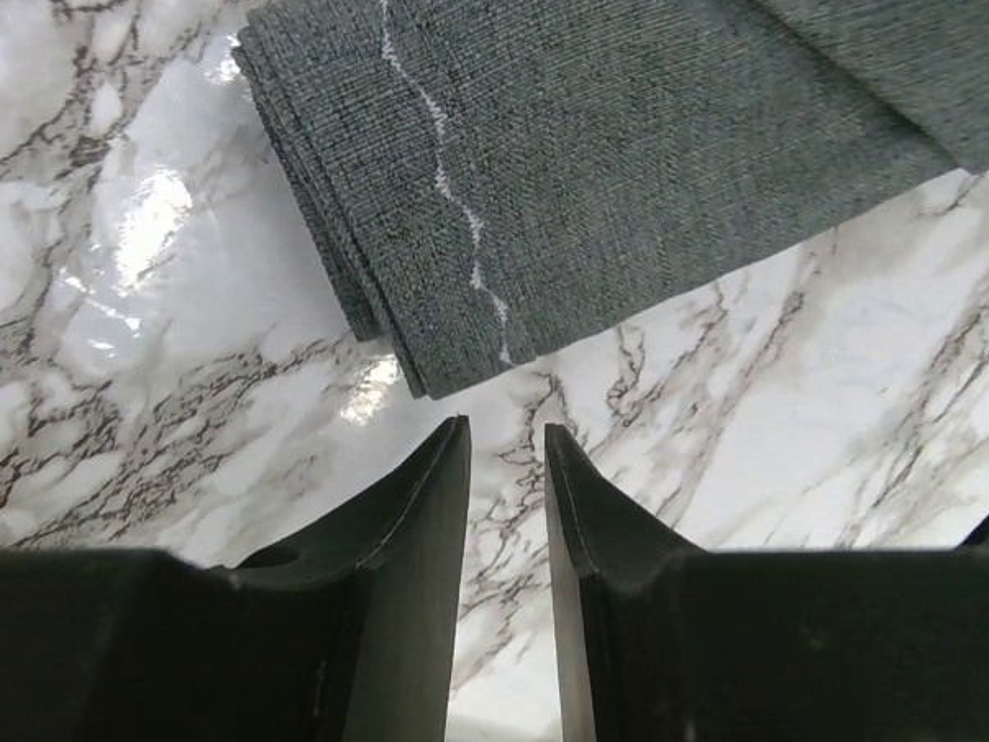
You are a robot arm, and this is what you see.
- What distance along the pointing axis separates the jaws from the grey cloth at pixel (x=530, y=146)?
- Roughly 0.033 meters
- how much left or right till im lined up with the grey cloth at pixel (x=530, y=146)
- 0.007 meters to the right
